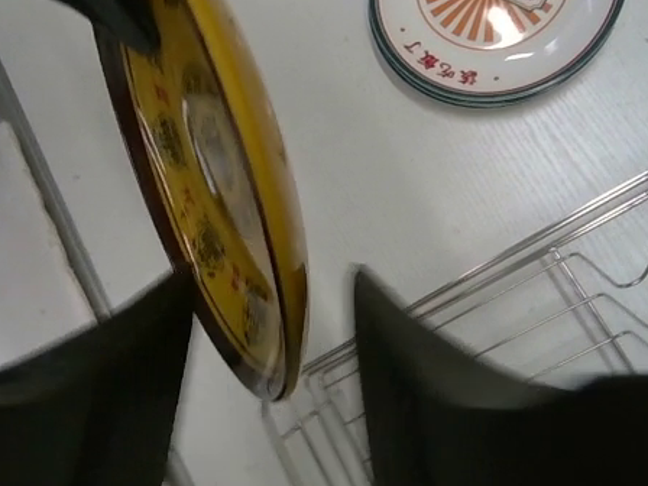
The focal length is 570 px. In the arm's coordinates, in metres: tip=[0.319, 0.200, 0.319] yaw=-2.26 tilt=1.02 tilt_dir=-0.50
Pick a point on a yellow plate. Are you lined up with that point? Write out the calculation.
Yellow plate: pixel (195, 116)
Where the gripper would land if lowered straight down: (406, 273)
Error right in the picture: about -0.040 m
Error up in the picture: about 0.054 m
Picture right, in the arm's axes = (cos(yaw), sin(yaw)) = (cos(-2.26), sin(-2.26)) = (-0.636, -0.772)
Picture up, in the arm's axes = (-sin(yaw), cos(yaw)) = (0.772, -0.636)
Move = error right * picture right + error up * picture up = -0.040 * (-0.636, -0.772) + 0.054 * (0.772, -0.636) = (0.067, -0.003) m
New position = tip + move = (0.319, 0.200) + (0.067, -0.003) = (0.386, 0.197) m
Distance to move = sqrt(0.067^2 + (-0.003)^2) = 0.067 m
Lined up (within 0.02 m)? 0.067 >= 0.02, so no
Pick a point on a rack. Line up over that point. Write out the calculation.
Rack: pixel (638, 284)
Where the gripper would land if lowered straight down: (406, 273)
Error right in the picture: about 0.161 m
Error up in the picture: about -0.007 m
Picture right, in the arm's axes = (cos(yaw), sin(yaw)) = (cos(-2.26), sin(-2.26)) = (-0.636, -0.772)
Picture up, in the arm's axes = (-sin(yaw), cos(yaw)) = (0.772, -0.636)
Move = error right * picture right + error up * picture up = 0.161 * (-0.636, -0.772) + (-0.007) * (0.772, -0.636) = (-0.108, -0.120) m
New position = tip + move = (0.319, 0.200) + (-0.108, -0.120) = (0.211, 0.080) m
Distance to move = sqrt((-0.108)^2 + (-0.120)^2) = 0.161 m
Already lined up (within 0.02 m)? 0.161 >= 0.02, so no
